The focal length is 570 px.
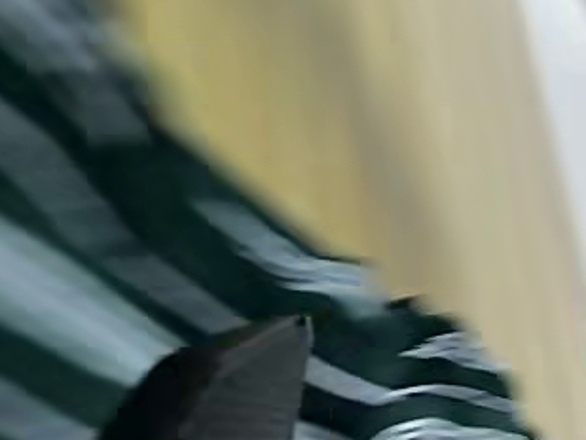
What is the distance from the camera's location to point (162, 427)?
0.06 metres

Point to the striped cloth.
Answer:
(10, 294)

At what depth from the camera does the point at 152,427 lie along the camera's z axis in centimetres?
6.5

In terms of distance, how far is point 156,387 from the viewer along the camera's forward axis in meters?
0.07

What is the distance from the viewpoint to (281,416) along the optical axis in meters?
0.09
